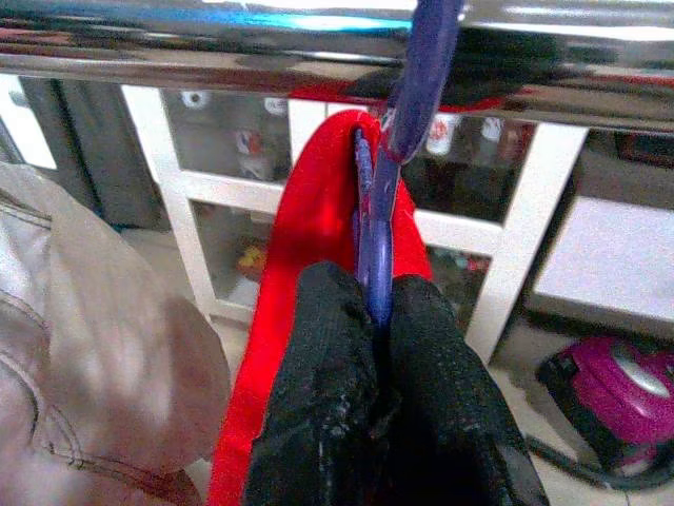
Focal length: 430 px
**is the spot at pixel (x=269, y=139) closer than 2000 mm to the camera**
yes

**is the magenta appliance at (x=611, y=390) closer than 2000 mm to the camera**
yes

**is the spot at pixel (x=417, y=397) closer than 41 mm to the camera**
no

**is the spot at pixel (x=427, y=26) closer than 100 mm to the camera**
yes

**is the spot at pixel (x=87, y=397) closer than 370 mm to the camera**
yes

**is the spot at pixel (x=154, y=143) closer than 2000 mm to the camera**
yes

